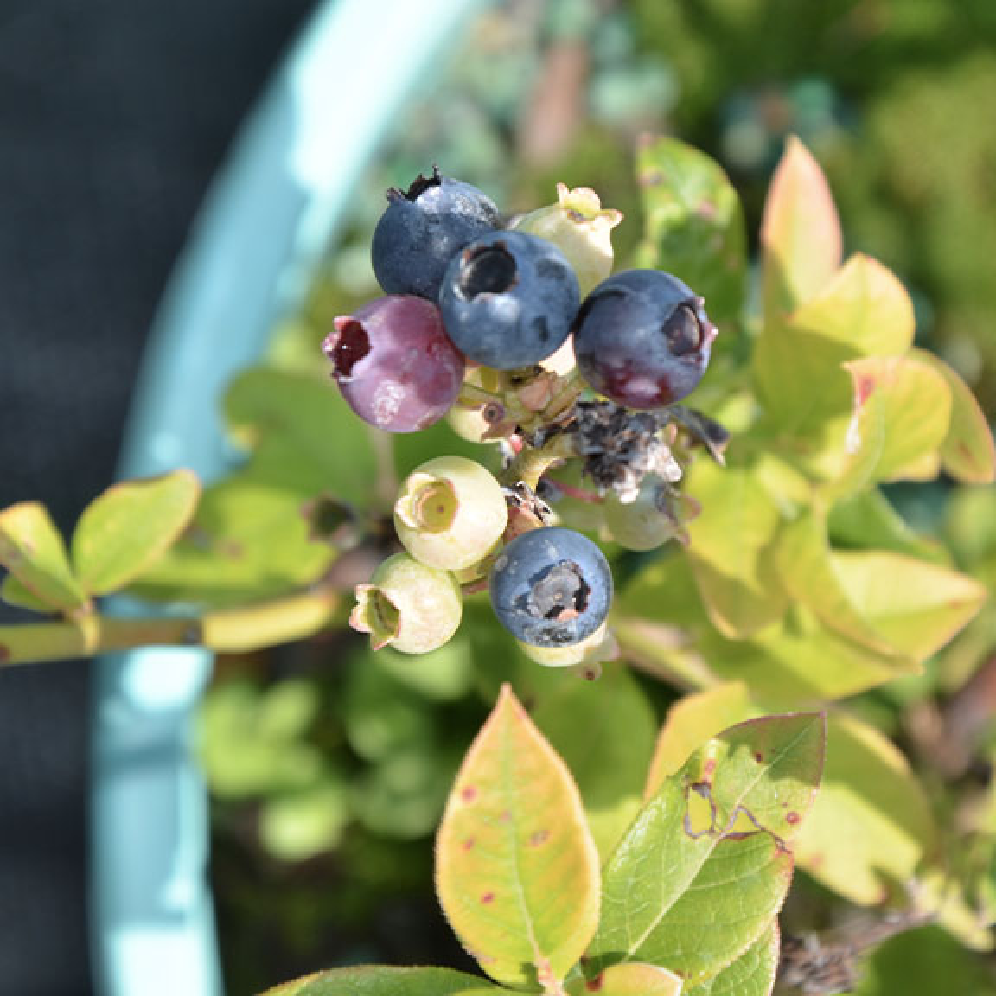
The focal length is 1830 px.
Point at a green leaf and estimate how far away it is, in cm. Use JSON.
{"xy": [516, 853], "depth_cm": 17.2}
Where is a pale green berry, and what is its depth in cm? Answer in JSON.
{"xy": [408, 606], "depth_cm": 17.6}
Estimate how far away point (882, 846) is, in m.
0.235
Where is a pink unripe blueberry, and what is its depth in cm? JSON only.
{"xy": [395, 363], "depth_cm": 16.9}
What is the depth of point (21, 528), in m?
0.208
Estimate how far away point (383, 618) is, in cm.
17.9
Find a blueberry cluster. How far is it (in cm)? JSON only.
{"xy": [528, 395], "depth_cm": 18.1}
